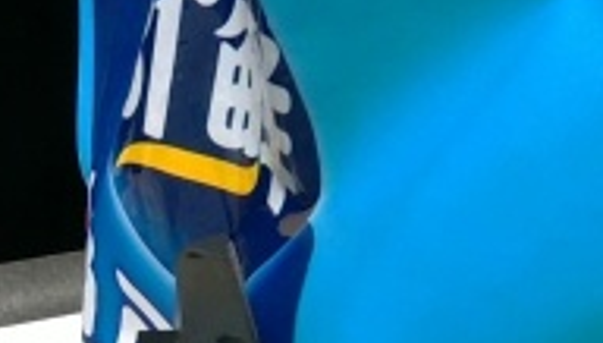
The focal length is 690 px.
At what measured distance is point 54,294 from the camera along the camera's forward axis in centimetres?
136.9

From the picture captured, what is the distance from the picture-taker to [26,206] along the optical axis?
4.294 feet

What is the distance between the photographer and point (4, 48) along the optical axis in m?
1.10

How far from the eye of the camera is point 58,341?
1.641 ft

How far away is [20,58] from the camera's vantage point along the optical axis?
3.694 feet

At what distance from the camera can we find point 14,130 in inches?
47.16

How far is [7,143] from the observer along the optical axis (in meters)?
1.21

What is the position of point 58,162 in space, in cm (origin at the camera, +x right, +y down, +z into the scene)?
(-47.2, -2.1, 127.8)

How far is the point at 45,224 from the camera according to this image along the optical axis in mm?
1361
